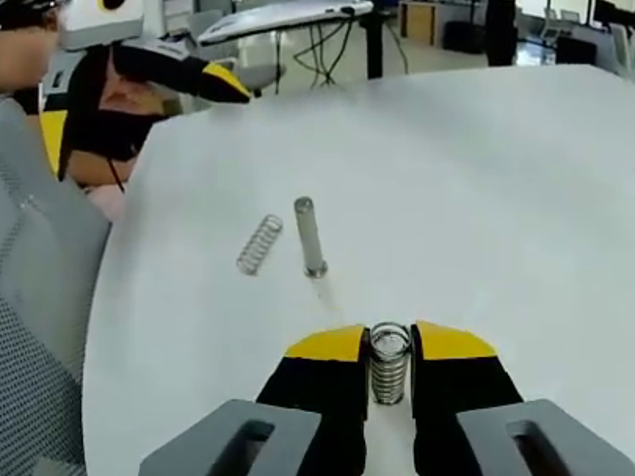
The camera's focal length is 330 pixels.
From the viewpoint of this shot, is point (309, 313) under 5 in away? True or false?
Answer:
false
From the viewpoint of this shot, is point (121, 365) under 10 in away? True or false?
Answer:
true
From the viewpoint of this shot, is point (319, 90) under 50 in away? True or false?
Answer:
true
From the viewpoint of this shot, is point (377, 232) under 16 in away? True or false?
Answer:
true
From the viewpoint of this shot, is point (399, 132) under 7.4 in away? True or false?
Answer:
false
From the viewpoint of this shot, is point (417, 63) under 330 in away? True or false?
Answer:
true
